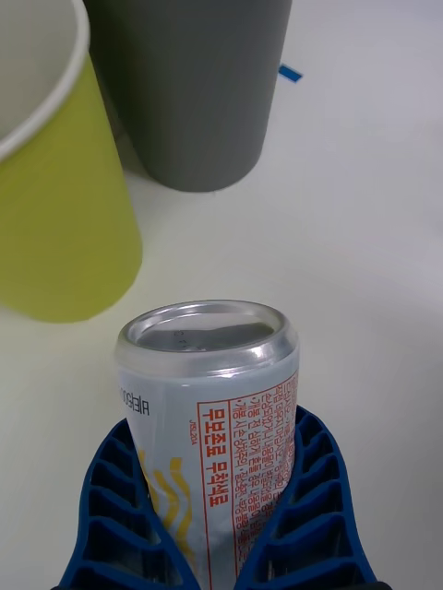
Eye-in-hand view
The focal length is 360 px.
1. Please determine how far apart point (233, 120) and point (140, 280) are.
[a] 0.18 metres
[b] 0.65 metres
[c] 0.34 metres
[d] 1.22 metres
a
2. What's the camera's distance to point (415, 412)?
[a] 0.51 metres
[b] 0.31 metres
b
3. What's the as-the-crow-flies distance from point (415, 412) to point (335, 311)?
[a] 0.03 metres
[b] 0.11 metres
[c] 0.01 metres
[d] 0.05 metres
b
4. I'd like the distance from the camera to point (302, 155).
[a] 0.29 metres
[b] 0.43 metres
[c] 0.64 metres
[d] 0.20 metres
b
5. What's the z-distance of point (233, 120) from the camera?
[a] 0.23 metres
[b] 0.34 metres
b
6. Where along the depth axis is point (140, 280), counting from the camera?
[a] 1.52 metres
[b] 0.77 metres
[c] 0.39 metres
c
